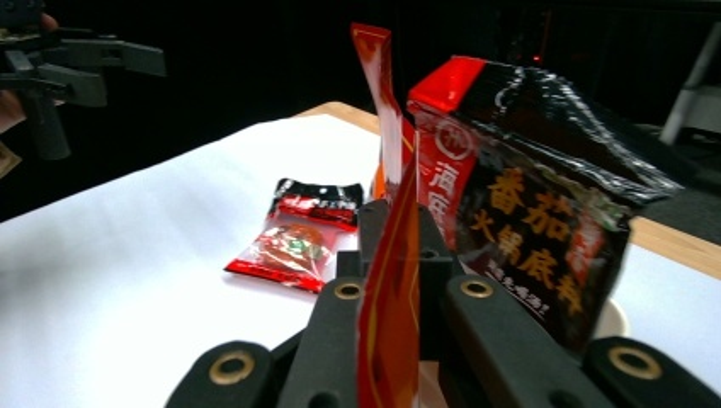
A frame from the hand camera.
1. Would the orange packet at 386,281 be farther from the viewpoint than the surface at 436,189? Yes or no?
no
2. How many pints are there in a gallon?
There are eight pints in a gallon.
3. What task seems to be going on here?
The gripper seems to be picking up or moving a food packet.
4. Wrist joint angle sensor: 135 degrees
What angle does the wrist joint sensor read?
135 degrees
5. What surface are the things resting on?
They are on a white tabletop with a light wood-coloured edge.
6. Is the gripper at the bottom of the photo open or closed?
It is closed around something thin.
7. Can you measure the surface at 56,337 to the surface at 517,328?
Around 16.5 inches.
